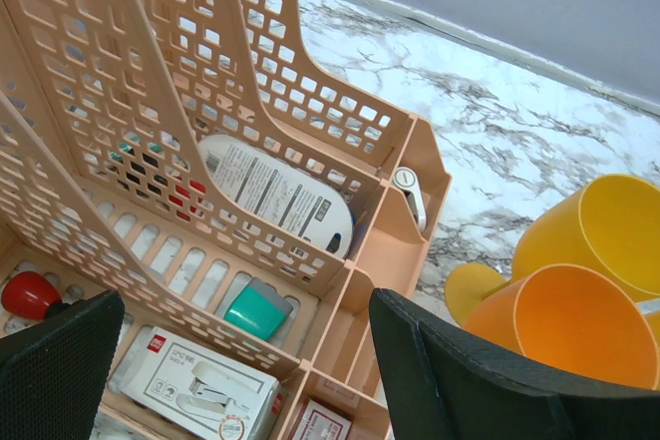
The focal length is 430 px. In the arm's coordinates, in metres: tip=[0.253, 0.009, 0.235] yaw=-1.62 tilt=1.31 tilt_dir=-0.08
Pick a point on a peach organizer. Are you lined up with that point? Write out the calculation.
Peach organizer: pixel (34, 107)
Going straight down, the gripper lands at: (218, 371)
Error right in the image ≈ -0.142 m
Error up in the image ≈ 0.170 m
Image right, in the arm's axes = (cos(yaw), sin(yaw)) = (cos(-1.62), sin(-1.62)) = (-0.049, -0.999)
Image up, in the arm's axes = (-sin(yaw), cos(yaw)) = (0.999, -0.049)
Move = error right * image right + error up * image up = -0.142 * (-0.049, -0.999) + 0.170 * (0.999, -0.049) = (0.177, 0.134) m
Target = tip + move = (0.253, 0.009) + (0.177, 0.134) = (0.430, 0.143) m
Distance to move = sqrt(0.177^2 + 0.134^2) = 0.222 m
Lined up (within 0.02 m)? 0.222 >= 0.02, so no
